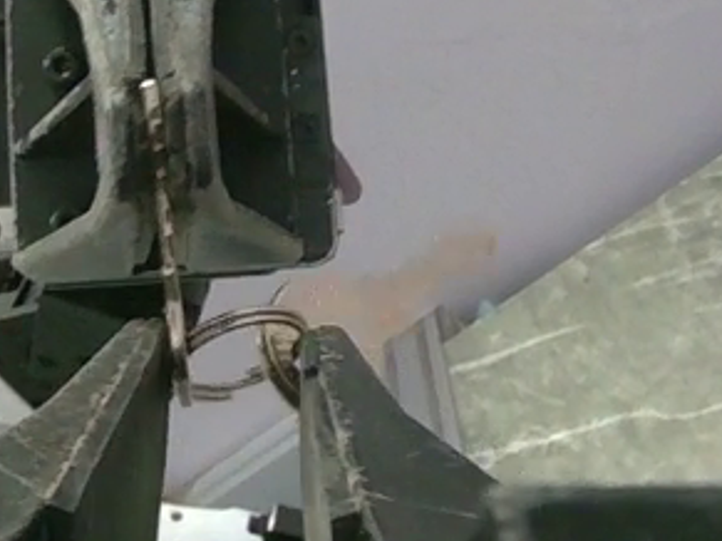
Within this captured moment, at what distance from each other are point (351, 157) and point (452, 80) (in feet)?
0.275

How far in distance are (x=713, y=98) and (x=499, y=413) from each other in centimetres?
24.5

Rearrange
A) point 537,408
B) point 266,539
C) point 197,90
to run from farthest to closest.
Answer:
1. point 537,408
2. point 266,539
3. point 197,90

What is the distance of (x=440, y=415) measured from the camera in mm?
731

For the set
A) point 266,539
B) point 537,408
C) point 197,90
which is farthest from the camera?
point 537,408

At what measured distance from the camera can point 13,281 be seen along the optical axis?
1.128ft

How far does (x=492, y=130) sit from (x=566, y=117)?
4.8 centimetres

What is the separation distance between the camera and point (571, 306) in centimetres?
71.5

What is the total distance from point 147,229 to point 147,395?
1.34 inches

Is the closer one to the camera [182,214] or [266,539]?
[182,214]

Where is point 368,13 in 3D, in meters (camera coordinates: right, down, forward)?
(0.003, -0.157, 0.653)

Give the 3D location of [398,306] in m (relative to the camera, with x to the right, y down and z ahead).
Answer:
(0.025, 0.025, 0.789)

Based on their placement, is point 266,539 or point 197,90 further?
point 266,539

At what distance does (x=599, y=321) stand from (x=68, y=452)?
61.8 cm

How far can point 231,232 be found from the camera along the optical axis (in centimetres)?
16.6

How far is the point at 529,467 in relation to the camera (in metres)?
0.653

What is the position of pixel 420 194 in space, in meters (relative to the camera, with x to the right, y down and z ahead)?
(0.038, -0.052, 0.733)

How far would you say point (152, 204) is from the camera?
0.148 m

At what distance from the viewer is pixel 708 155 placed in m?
0.730

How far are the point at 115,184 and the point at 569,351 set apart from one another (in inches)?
22.67

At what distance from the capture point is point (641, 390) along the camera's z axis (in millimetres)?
631

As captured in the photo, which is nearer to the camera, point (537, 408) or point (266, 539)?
point (266, 539)

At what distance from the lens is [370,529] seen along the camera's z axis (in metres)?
0.078
